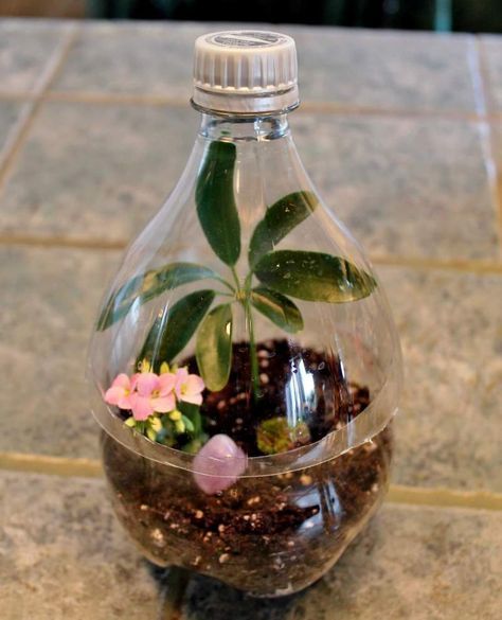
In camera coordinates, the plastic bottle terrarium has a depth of 17 inches.
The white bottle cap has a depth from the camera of 15 inches.
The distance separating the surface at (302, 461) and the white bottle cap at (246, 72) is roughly 5 inches.
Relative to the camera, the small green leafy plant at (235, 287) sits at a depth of 17 inches.
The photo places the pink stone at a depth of 16 inches.
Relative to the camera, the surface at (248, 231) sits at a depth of 17 inches.
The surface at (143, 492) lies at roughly 17 inches from the camera.
